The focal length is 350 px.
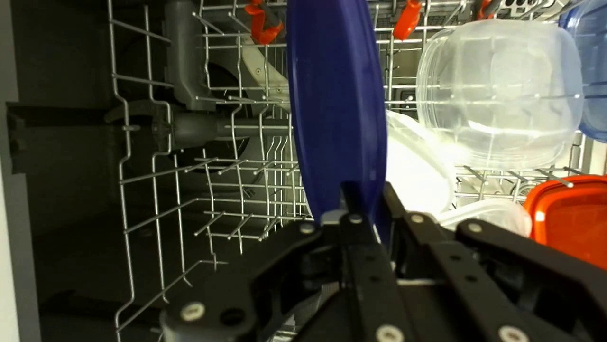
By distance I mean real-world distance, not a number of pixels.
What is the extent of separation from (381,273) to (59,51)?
98.7 cm

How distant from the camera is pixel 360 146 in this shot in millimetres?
148

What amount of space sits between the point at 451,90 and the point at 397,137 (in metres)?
0.09

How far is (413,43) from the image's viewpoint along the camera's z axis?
0.45 meters

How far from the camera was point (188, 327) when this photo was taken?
0.257 ft

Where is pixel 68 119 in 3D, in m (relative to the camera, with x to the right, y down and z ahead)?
(-0.577, -0.127, 0.846)

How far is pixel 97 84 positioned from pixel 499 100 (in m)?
0.95

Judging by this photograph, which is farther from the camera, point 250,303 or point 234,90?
point 234,90

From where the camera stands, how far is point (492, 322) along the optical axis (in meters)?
0.07

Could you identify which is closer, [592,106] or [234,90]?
[592,106]

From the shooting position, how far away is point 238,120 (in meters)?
0.48

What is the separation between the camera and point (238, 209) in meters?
0.53

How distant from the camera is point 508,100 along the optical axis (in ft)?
1.21

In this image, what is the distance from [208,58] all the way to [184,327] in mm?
478

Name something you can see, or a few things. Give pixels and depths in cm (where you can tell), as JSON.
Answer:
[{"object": "dark blue round lid", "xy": [336, 104]}, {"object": "orange-red lid", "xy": [574, 223], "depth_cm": 37.6}, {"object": "bright white-looking container", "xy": [412, 166], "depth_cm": 36.5}]

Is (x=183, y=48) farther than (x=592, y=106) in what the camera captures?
Yes

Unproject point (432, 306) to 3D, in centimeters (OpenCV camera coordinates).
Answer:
(3.2, 3.4, 8.8)

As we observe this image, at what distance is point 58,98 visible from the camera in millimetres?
818
